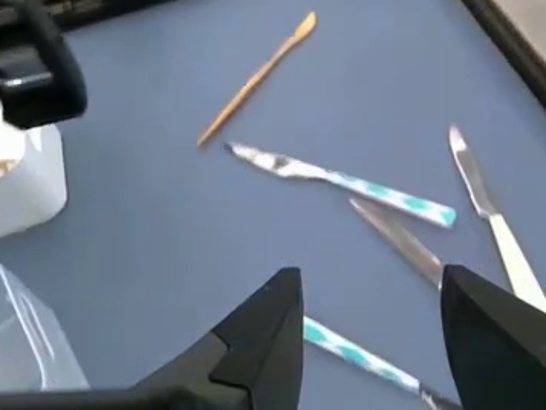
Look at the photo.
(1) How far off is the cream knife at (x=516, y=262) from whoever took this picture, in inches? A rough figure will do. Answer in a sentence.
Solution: The camera sees the cream knife at (x=516, y=262) at a depth of 15 inches.
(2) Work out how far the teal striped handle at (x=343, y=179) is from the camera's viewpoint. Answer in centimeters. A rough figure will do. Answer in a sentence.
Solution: The range from the camera to the teal striped handle at (x=343, y=179) is 45 centimeters.
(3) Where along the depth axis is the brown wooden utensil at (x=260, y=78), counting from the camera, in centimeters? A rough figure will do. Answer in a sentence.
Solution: The brown wooden utensil at (x=260, y=78) appears at a camera distance of 54 centimeters.
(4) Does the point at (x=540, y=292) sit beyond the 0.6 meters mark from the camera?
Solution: No
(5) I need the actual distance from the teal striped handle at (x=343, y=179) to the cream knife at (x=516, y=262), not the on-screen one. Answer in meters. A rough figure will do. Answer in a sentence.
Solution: The distance from the teal striped handle at (x=343, y=179) to the cream knife at (x=516, y=262) is 0.16 meters.
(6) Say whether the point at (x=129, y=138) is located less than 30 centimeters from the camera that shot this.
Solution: No
